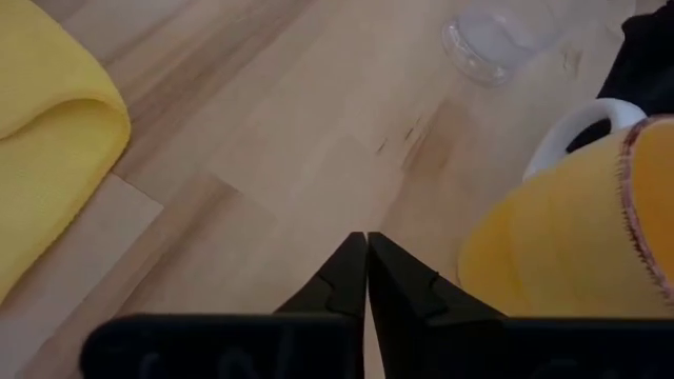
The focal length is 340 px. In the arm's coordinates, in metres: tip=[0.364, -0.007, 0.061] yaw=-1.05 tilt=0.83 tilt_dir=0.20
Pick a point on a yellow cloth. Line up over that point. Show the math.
Yellow cloth: at (64, 119)
Where the gripper would land: (318, 285)
Error right in the picture ≈ -0.118 m
Error up in the picture ≈ 0.062 m
Picture right, in the arm's axes = (cos(yaw), sin(yaw)) = (cos(-1.05), sin(-1.05)) = (0.498, -0.867)
Picture up, in the arm's axes = (-sin(yaw), cos(yaw)) = (0.867, 0.498)
Move = error right · picture right + error up · picture up = -0.118 · (0.498, -0.867) + 0.062 · (0.867, 0.498) = (-0.005, 0.133) m
Target = tip + move = (0.364, -0.007) + (-0.005, 0.133) = (0.359, 0.126) m
Length of the move = √((-0.005)² + 0.133²) = 0.133 m
Lined up to begin with (within 0.02 m)? 0.133 ≥ 0.02, so no
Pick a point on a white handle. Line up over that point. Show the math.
White handle: at (614, 110)
Where the gripper would land: (318, 285)
Error right in the picture ≈ 0.134 m
Error up in the picture ≈ 0.081 m
Picture right, in the arm's axes = (cos(yaw), sin(yaw)) = (cos(-1.05), sin(-1.05)) = (0.498, -0.867)
Picture up, in the arm's axes = (-sin(yaw), cos(yaw)) = (0.867, 0.498)
Move = error right · picture right + error up · picture up = 0.134 · (0.498, -0.867) + 0.081 · (0.867, 0.498) = (0.137, -0.076) m
Target = tip + move = (0.364, -0.007) + (0.137, -0.076) = (0.501, -0.083) m
Length of the move = √(0.137² + (-0.076)²) = 0.157 m
Lined up to begin with (within 0.02 m)? 0.157 ≥ 0.02, so no
